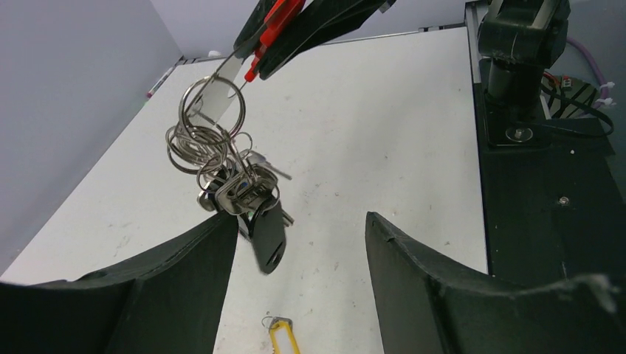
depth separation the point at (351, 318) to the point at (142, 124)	0.382 metres
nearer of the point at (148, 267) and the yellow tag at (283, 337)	the point at (148, 267)
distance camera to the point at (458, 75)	0.522 metres
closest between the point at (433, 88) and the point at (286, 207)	the point at (286, 207)
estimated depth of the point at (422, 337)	0.072 metres
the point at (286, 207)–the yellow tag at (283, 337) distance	0.169 metres
